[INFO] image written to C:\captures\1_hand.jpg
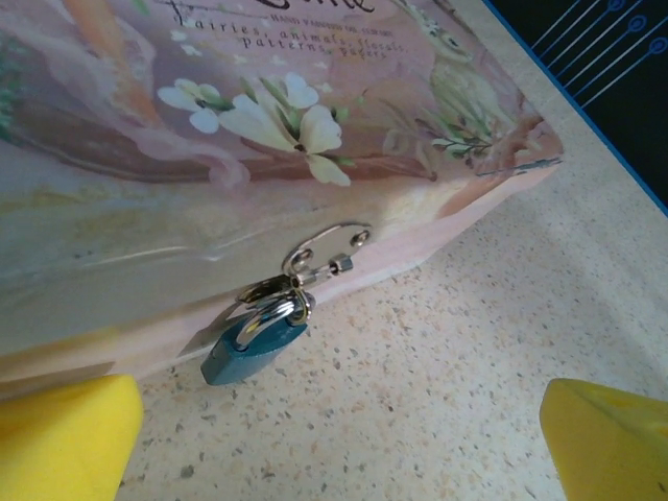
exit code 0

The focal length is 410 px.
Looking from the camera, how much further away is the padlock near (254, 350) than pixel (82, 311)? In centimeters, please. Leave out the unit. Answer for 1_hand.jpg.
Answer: 4.7
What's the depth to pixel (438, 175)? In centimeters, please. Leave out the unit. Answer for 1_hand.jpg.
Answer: 9.8
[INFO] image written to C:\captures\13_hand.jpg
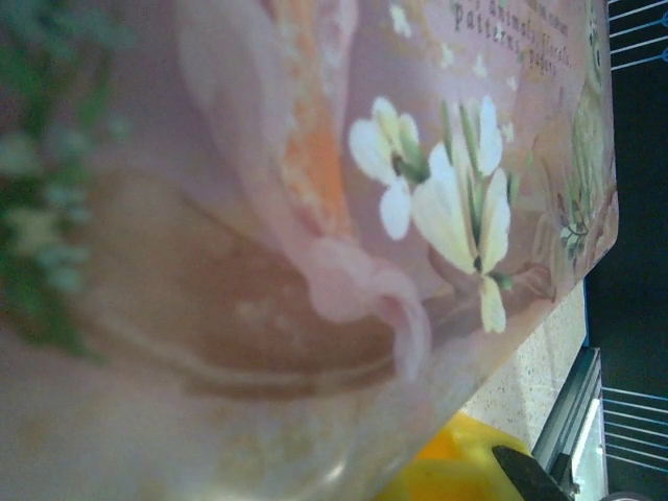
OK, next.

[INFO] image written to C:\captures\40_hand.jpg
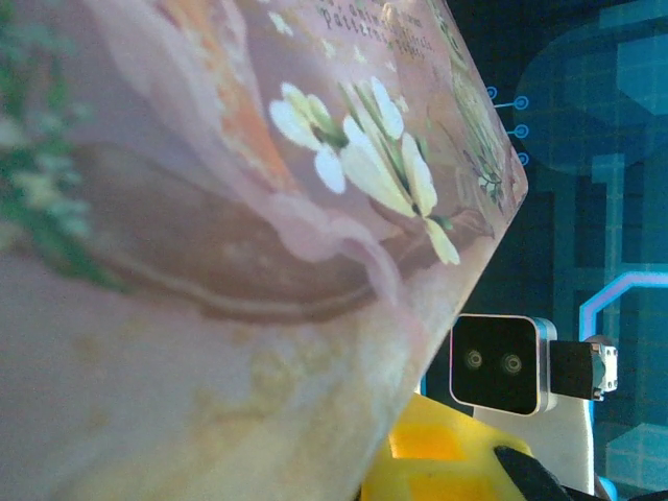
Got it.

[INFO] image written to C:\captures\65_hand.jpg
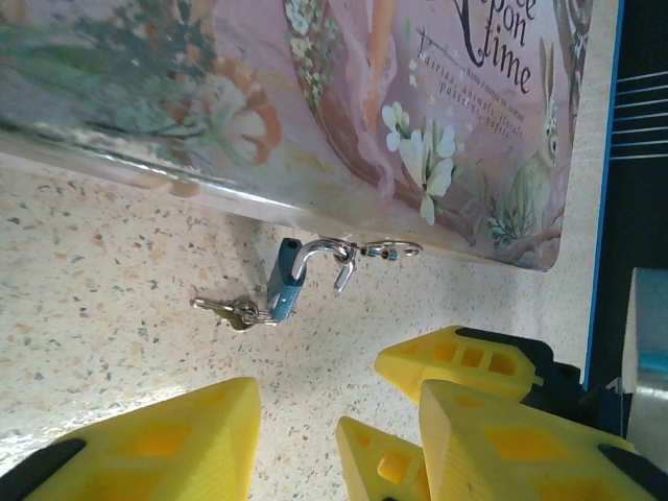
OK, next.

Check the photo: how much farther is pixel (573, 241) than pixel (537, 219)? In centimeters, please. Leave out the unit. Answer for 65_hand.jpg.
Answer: 30.6
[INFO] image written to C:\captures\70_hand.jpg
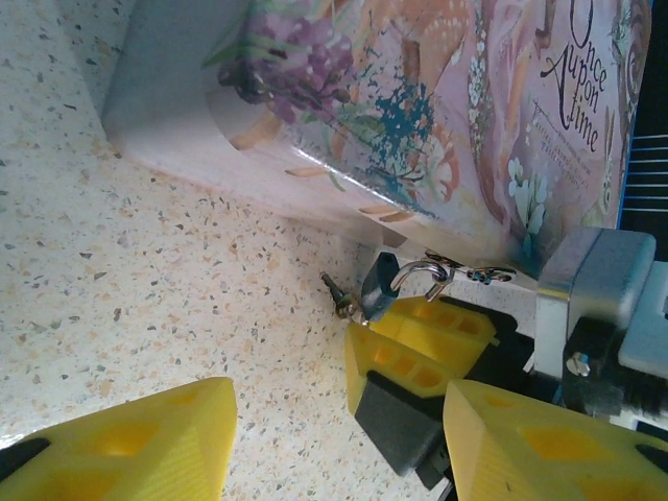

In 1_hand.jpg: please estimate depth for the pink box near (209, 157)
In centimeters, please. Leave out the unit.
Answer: 6.7
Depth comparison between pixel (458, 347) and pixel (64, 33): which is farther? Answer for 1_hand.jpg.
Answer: pixel (458, 347)
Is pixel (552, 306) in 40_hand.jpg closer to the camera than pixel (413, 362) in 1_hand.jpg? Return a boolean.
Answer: False
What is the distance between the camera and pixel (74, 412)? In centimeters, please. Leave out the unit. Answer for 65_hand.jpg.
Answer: 13.6
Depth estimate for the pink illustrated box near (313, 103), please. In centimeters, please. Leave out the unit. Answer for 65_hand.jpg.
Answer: 8.7
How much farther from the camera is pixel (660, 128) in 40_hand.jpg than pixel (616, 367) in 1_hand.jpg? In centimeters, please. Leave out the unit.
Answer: 22.1
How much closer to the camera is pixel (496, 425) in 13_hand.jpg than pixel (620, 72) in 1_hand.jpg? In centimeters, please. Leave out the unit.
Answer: 21.9
